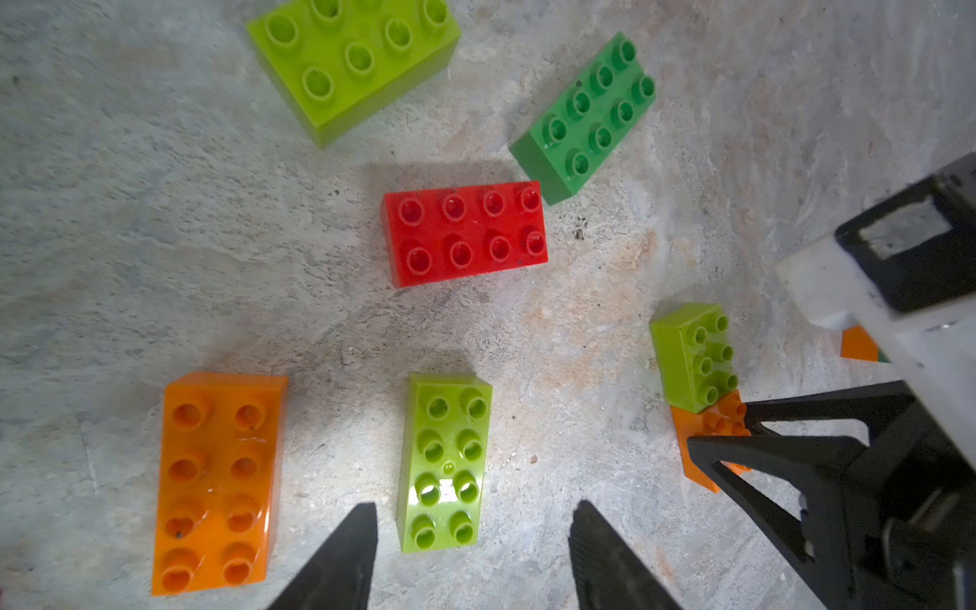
Prompt: closer to the fingers: the lime brick located at (343, 54) or the orange brick located at (221, 412)
1: the orange brick
2: the lime brick
Response: 1

